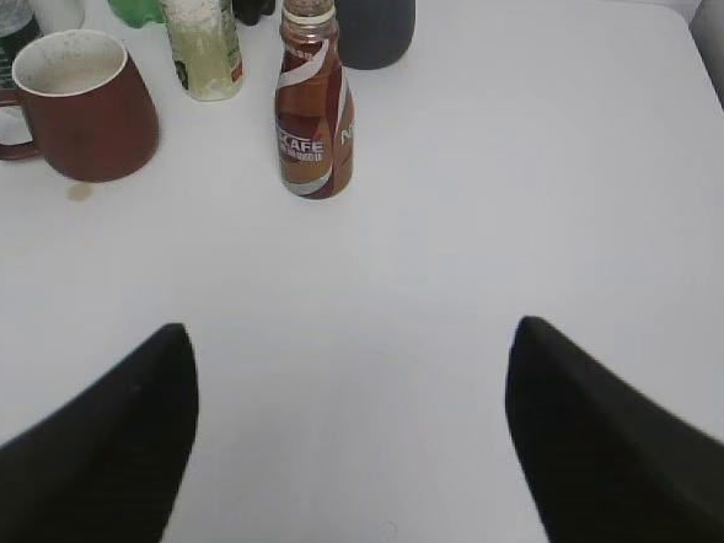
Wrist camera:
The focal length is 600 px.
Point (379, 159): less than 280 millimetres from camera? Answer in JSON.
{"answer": false}
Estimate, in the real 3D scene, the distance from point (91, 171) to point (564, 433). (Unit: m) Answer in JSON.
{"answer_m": 0.424}
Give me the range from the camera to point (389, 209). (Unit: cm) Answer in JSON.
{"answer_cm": 44.2}
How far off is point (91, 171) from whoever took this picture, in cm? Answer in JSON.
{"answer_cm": 43.9}
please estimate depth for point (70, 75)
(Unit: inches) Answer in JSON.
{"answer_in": 17.7}
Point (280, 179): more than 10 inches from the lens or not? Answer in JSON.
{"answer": true}
